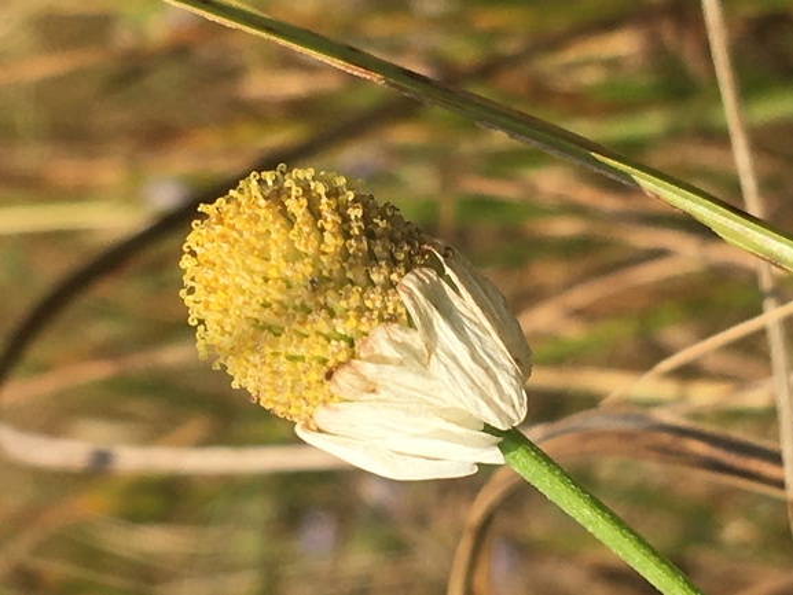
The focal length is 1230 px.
The physical width of the flower comes out to 1.0 cm.
Tip to tip, the flower measures about 1.6 cm.
The white ray petal @ (412, 430) appears at a camera distance of 5.3 cm.
The flower is at a depth of 5.2 cm.
